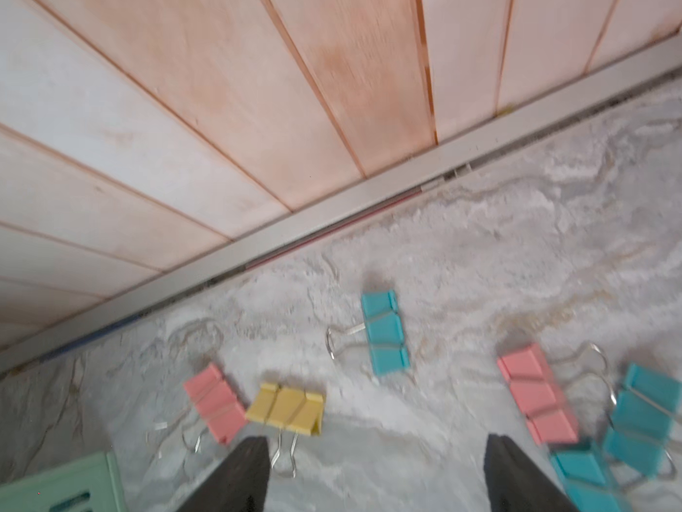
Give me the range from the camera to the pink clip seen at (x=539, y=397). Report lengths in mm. 195
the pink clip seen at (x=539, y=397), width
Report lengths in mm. 26
